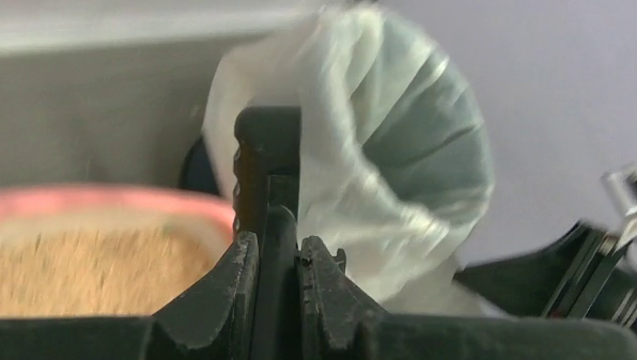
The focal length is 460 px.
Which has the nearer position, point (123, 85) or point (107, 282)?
point (107, 282)

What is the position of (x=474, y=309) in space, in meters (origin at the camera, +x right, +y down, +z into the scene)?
(0.275, 0.231, 0.841)

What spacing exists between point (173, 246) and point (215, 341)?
0.439 meters

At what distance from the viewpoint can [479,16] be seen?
2.463 ft

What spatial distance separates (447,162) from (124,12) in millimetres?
421

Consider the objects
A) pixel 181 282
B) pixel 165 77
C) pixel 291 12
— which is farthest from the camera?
pixel 291 12

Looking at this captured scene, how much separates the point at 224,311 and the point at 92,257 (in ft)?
1.341

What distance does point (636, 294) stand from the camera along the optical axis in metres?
0.378

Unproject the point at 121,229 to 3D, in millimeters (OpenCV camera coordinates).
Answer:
(-196, 49, 444)

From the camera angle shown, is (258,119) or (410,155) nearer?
(258,119)

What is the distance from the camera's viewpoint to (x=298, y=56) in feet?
1.251

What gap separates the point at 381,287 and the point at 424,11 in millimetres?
552

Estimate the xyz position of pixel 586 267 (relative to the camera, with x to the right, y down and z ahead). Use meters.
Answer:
(0.209, 0.069, 0.375)

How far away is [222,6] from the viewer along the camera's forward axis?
0.660 meters

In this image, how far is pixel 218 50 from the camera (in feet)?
2.152

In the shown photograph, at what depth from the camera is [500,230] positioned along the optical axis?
2.711 feet

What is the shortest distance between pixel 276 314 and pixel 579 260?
35.0 centimetres

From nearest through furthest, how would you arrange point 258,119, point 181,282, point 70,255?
point 258,119
point 70,255
point 181,282

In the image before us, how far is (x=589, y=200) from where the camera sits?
2.382ft

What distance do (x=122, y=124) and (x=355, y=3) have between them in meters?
0.514

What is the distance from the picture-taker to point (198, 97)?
60.4 cm

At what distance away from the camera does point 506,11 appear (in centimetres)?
72.5
